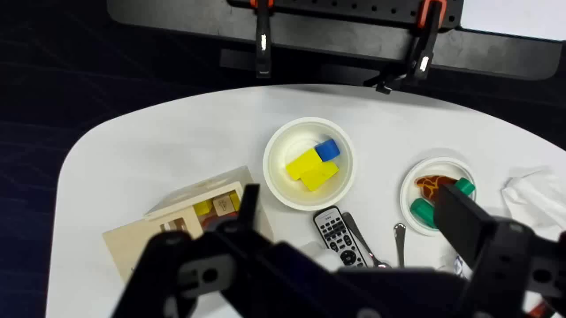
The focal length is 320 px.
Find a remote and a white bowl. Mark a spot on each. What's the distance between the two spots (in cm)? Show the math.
Remote: at (338, 236), depth ≈ 57.9 cm
White bowl: at (287, 148), depth ≈ 58.0 cm
Offset across the image ≈ 18.2 cm
Depth offset = 58.0 - 57.9 = 0.1 cm
Straight-line distance = √(offset across the image² + depth offset²) = √(18.2² + 0.1²) = 18.2 cm
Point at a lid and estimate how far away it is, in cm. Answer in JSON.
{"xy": [132, 238], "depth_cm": 44.8}
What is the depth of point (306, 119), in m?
0.54
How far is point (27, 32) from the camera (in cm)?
121.3
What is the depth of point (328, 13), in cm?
44.1
